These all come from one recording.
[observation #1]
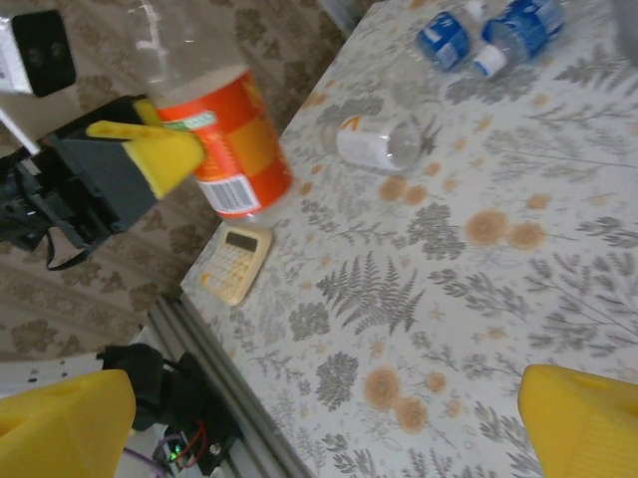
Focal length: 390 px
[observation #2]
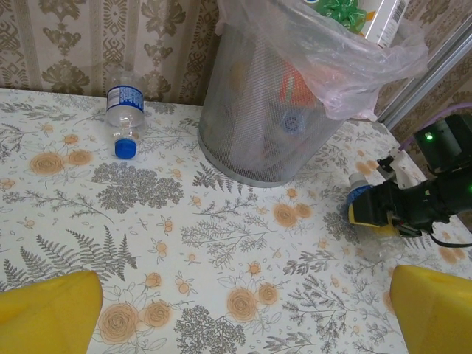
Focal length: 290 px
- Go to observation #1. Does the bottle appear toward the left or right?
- left
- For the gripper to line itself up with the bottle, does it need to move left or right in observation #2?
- left
